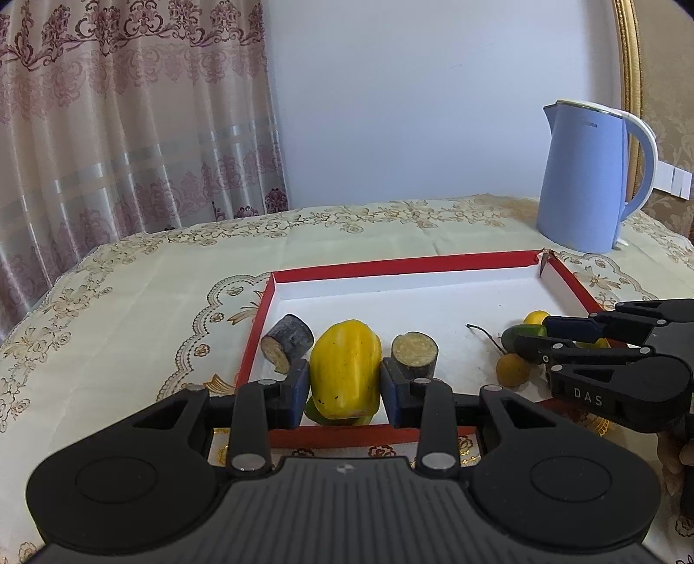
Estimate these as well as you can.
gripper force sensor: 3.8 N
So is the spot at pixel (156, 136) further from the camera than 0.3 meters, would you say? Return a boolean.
True

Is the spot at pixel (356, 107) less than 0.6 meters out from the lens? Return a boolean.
False

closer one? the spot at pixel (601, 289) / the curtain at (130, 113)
spot at pixel (601, 289)

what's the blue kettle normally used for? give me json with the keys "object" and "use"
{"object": "blue kettle", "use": "boiling and pouring water"}

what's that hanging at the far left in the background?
it's a patterned curtain.

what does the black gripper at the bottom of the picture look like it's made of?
it looks like it's made of black plastic.

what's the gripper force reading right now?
the gripper force reading is 3.8 N.

